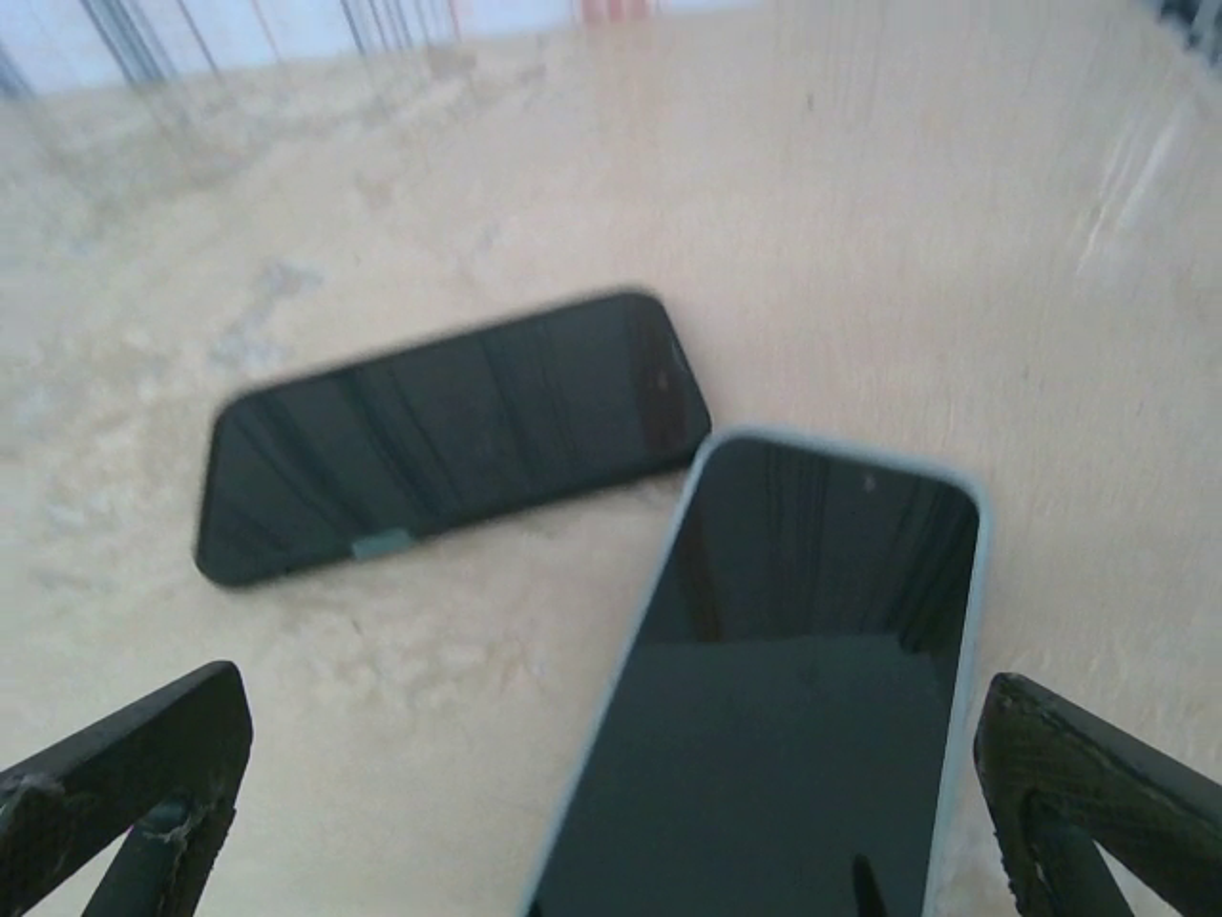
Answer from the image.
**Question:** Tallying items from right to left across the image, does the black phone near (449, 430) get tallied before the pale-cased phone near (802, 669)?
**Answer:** no

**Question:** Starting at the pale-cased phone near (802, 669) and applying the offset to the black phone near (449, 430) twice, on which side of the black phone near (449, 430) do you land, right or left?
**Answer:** left

